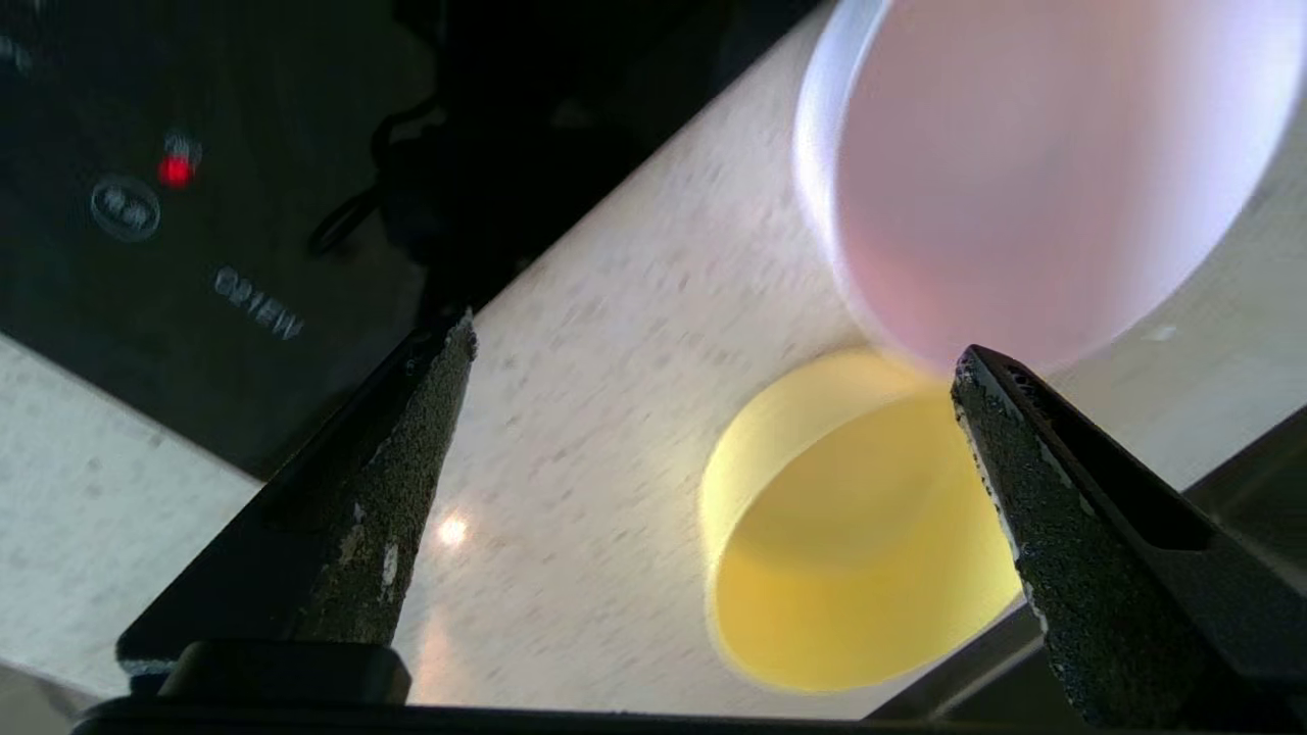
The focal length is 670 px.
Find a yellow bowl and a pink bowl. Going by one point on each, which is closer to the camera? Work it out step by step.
Yellow bowl: at (860, 557), depth ≈ 25.2 cm
Pink bowl: at (1036, 136), depth ≈ 19.4 cm
Compare the depths: 19.4 < 25.2
Answer: pink bowl
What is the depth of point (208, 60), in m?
0.136
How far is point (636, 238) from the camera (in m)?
0.184
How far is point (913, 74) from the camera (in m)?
0.180
